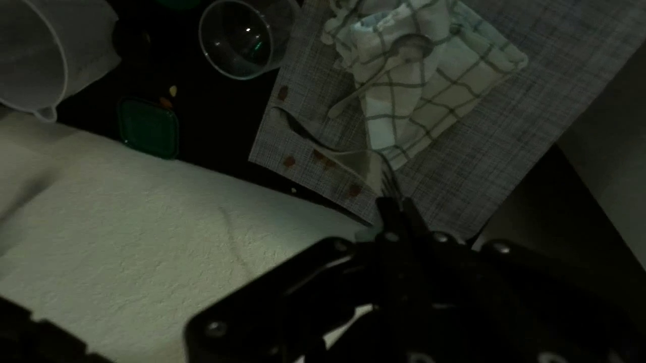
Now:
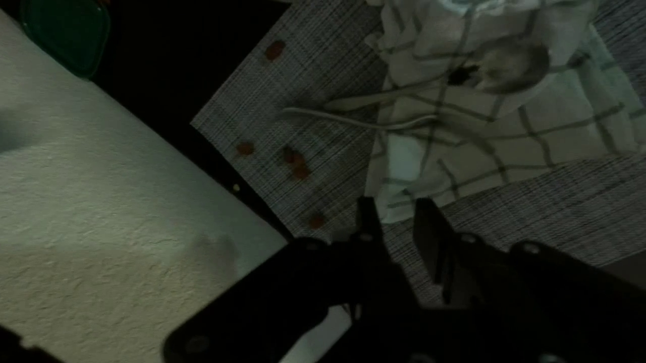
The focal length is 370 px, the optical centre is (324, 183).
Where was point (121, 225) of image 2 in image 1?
[236, 235]
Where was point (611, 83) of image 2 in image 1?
[482, 34]
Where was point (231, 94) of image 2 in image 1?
[266, 131]
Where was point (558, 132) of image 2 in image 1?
[466, 73]
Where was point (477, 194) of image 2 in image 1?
[448, 129]
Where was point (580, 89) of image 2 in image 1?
[464, 45]
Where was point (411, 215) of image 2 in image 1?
[405, 160]
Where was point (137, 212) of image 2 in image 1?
[240, 225]
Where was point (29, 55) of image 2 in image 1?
[137, 158]
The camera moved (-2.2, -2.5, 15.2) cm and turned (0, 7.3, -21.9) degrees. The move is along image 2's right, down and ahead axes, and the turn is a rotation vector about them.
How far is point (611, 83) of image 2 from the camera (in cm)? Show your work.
Same point in image 1: (482, 34)
Lens distortion: small
With the camera's turn undone = (482, 34) rotated by (0, -7.3, 21.9) degrees = (471, 99)
Shift in x = 471 − 611 = -140 px
Pixels from centre = 471 − 324 = 147 px
Depth = (focal length × move right − pixels from centre × move ahead) / shift = (370 × (-2.2) − 147 × 15.2) / (-140) = (-814 − 2234.4) / (-140) = -3048.4 / (-140) = 21.8 cm
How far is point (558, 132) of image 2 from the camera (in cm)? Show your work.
Same point in image 1: (466, 73)
Lens distortion: small
With the camera's turn undone = (466, 73) rotated by (0, -7.3, 21.9) degrees = (444, 127)
Shift in x = 444 − 558 = -114 px
Pixels from centre = 444 − 324 = 120 px
Depth = (focal length × move right − pixels from centre × move ahead) / shift = (370 × (-2.2) − 120 × 15.2) / (-114) = (-814 − 1824) / (-114) = -2638 / (-114) = 23.1 cm
